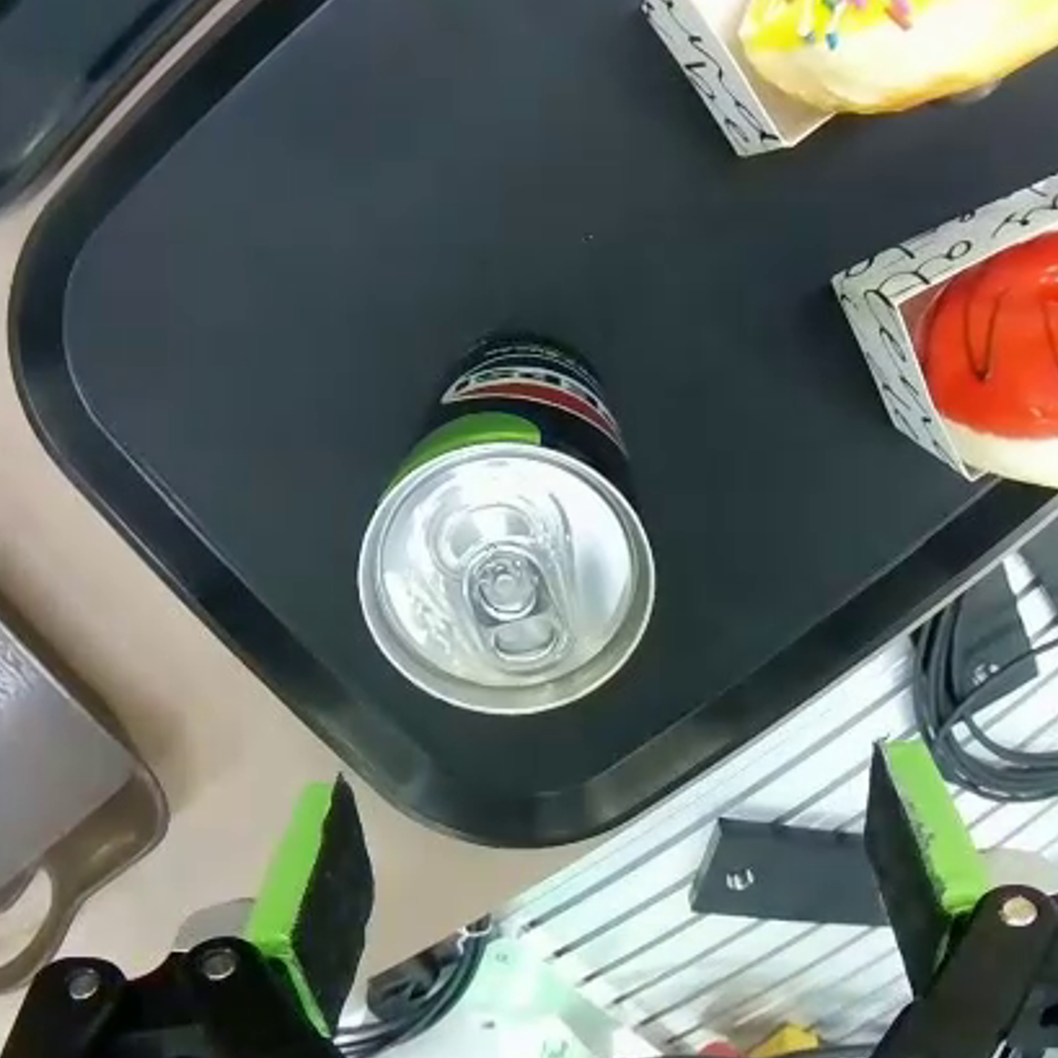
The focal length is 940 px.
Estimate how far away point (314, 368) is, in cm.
24.7
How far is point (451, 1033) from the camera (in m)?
0.500
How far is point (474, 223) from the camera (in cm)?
23.6
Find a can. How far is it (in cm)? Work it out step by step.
Position in the image: (508, 567)
Opposite edges: (405, 468), (650, 608)
Size in the image = √((650 − 405)² + (608 − 468)²) = 282 px
Physical size ≈ 4.6 cm
Distance from the camera = focal length × physical size ÷ size in the image = 940 × 4.6 ÷ 282 = 15.3 cm
